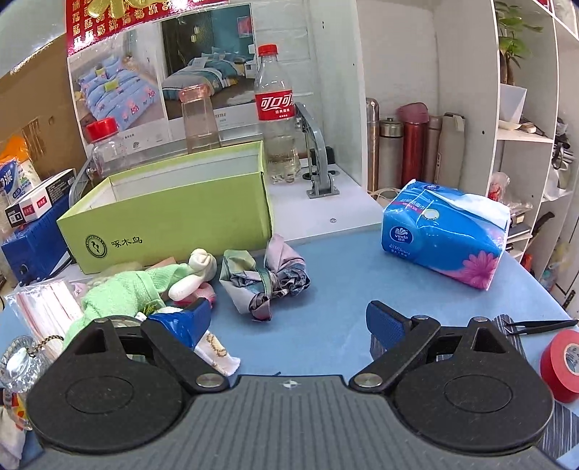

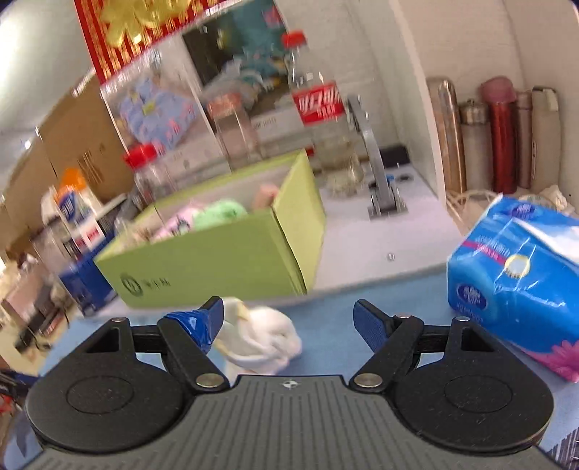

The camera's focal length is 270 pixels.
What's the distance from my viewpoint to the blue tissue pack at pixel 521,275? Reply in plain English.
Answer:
About 4.6 in from the camera.
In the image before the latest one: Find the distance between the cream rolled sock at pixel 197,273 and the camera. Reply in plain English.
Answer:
I'd estimate 9.8 in.
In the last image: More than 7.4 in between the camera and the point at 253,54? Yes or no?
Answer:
Yes
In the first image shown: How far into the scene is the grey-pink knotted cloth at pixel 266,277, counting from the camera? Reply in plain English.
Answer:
That's 9.7 in.
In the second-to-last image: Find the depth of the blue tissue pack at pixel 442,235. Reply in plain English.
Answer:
The depth is 9.1 in.
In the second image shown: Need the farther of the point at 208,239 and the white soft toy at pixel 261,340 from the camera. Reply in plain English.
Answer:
The point at 208,239, by depth.
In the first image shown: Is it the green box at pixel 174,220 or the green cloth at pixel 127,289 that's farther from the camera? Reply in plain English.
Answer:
The green box, by depth.
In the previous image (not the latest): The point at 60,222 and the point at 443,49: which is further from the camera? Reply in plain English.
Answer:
The point at 443,49 is further away.
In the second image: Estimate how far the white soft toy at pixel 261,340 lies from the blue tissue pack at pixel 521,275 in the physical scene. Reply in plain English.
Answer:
Best guess: 6.5 in.
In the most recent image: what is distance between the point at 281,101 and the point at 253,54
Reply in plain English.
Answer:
Roughly 4.1 in.
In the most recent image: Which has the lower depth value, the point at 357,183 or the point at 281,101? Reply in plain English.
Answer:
Going with the point at 357,183.
